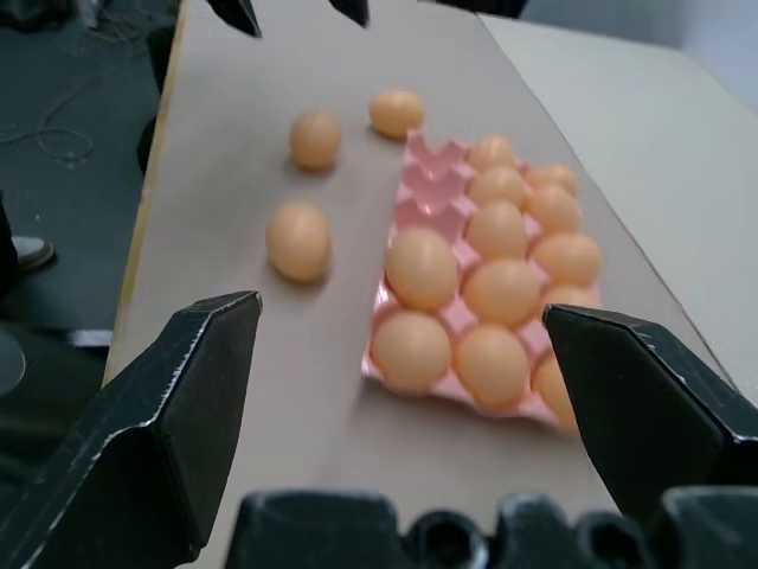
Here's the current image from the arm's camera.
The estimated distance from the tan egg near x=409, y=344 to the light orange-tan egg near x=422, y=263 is two inches.
